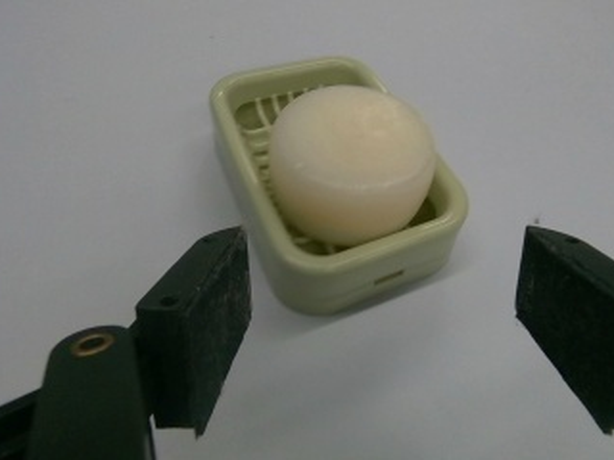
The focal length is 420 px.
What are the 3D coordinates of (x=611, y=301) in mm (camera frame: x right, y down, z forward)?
(52, 12, 67)

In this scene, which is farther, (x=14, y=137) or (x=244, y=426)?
(x=14, y=137)

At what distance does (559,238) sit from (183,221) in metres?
0.156

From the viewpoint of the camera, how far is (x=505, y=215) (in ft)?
0.666

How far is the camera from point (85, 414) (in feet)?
0.177

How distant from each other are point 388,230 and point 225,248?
0.088m

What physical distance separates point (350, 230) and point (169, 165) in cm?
10.8

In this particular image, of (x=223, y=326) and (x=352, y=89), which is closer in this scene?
(x=223, y=326)

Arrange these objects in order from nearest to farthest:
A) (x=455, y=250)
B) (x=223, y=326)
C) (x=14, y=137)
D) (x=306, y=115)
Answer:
(x=223, y=326), (x=306, y=115), (x=455, y=250), (x=14, y=137)

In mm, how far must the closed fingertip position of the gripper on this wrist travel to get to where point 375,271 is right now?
47

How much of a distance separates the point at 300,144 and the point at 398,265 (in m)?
0.060

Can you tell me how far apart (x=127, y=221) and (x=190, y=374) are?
0.466 ft

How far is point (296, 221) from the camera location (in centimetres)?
16.7

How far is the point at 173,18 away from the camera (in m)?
0.294

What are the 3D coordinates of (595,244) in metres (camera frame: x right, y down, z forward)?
(0.142, 0.007, 0.194)

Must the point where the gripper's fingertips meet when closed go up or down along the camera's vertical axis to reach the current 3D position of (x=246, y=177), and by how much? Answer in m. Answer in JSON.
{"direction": "up", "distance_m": 0.029}

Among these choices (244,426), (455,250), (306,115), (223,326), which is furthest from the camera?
(455,250)

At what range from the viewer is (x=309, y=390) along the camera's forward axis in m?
0.154

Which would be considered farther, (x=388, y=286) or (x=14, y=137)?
(x=14, y=137)

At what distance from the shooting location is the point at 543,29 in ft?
1.014

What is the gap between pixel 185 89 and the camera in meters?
0.251

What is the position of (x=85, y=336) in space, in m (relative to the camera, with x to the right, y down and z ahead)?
(-0.035, 0.017, 0.070)

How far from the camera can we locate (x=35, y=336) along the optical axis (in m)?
0.164

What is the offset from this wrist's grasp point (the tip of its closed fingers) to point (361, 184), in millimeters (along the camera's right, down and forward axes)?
(2, -24, 39)

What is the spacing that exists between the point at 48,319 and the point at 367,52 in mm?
238

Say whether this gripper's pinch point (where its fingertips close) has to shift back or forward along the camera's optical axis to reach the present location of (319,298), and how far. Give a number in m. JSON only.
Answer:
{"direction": "forward", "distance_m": 0.048}

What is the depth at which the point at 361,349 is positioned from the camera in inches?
6.41
